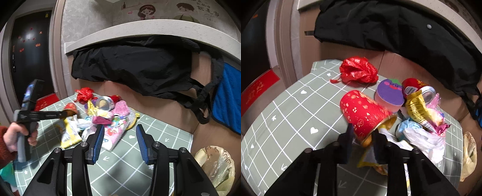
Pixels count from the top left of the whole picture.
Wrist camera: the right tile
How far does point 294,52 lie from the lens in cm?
39.0

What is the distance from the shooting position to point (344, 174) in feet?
0.349

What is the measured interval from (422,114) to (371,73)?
14.7 centimetres

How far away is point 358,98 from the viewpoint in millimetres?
150

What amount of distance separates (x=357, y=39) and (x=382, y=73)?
0.146 metres

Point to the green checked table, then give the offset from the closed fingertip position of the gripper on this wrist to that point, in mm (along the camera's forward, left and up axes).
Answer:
(290, 108), offset (30, 157, 19)

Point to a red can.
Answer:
(417, 89)

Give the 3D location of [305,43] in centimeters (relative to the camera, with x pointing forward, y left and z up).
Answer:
(37.1, 31.2, 32.3)

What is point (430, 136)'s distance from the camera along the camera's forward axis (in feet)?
0.380

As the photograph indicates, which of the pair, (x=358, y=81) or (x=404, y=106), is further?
(x=358, y=81)

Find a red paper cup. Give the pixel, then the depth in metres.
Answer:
[362, 114], 0.124 metres

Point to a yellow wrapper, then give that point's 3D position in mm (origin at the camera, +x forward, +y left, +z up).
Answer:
[418, 111], at (147, -105, -18)

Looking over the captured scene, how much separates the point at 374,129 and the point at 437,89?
290mm

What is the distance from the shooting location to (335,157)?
6.5 cm

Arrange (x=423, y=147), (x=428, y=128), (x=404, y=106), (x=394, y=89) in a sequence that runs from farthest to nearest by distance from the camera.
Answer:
(x=394, y=89) > (x=404, y=106) > (x=428, y=128) > (x=423, y=147)

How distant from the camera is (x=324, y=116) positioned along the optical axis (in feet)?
0.556

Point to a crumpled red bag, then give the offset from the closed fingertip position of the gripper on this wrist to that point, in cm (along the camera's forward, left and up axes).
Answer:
(358,72), offset (7.7, 0.7, 10.3)

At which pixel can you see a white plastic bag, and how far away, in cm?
(421,138), 10.1 cm

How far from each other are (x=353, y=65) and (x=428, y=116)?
0.631ft

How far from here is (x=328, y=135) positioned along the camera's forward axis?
0.147 metres

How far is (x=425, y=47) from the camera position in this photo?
0.165m

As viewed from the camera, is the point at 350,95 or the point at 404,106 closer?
the point at 350,95

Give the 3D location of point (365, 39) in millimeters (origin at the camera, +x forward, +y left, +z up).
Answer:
(233, -13, 189)
